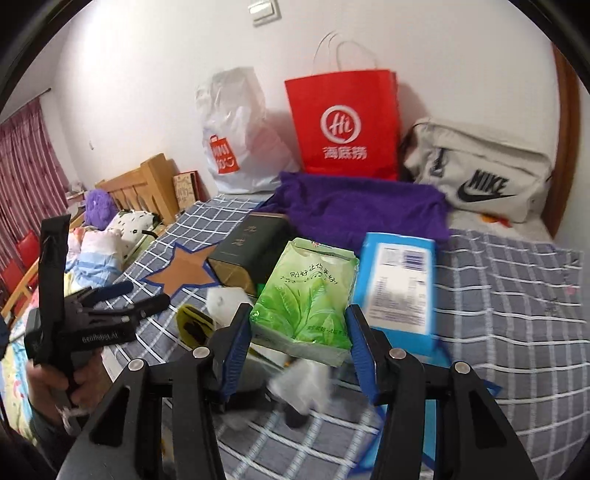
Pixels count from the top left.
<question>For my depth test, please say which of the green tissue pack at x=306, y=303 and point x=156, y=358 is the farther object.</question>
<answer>point x=156, y=358</answer>
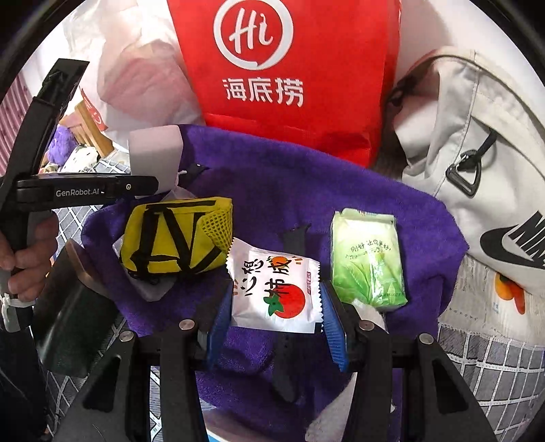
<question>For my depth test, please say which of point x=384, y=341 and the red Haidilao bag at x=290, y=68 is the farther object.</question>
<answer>red Haidilao bag at x=290, y=68</answer>
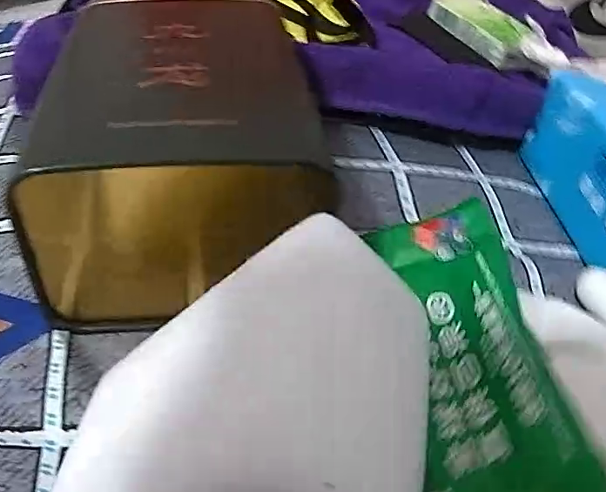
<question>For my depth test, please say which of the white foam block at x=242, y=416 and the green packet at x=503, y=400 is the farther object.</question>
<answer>green packet</answer>
